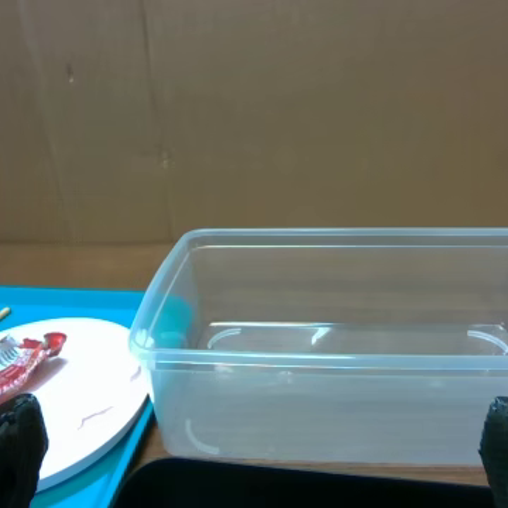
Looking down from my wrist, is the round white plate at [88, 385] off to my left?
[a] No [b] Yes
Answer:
b
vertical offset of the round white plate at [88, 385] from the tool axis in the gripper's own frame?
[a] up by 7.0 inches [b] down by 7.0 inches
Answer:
b
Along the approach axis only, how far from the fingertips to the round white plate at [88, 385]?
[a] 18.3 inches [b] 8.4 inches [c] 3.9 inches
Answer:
b
